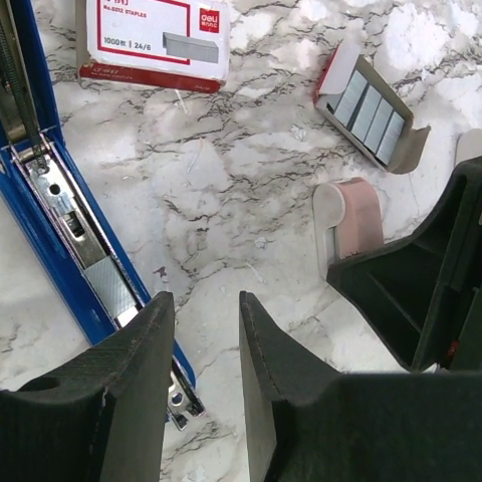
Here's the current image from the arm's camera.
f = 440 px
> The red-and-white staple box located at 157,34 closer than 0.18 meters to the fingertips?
Yes
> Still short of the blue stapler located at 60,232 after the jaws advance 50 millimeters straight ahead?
No
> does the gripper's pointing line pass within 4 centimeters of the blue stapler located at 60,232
No
